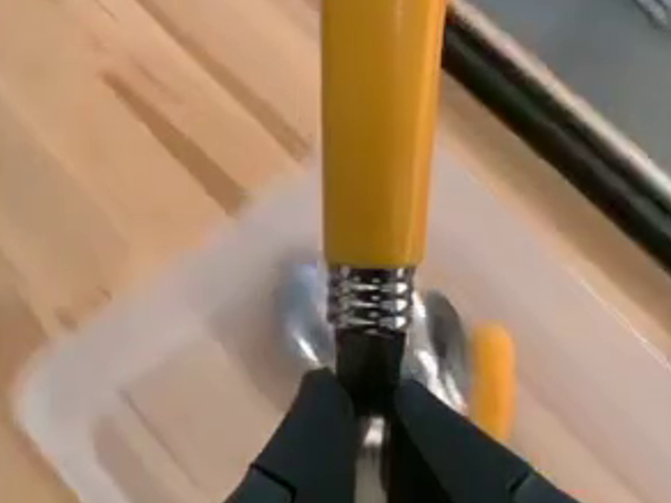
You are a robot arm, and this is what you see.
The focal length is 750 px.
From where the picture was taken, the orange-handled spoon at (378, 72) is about 93 millimetres away.
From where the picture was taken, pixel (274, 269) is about 340 millimetres away.
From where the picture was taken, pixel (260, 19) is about 400 millimetres away.
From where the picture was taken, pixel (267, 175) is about 360 millimetres away.
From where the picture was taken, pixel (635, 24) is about 1444 millimetres away.
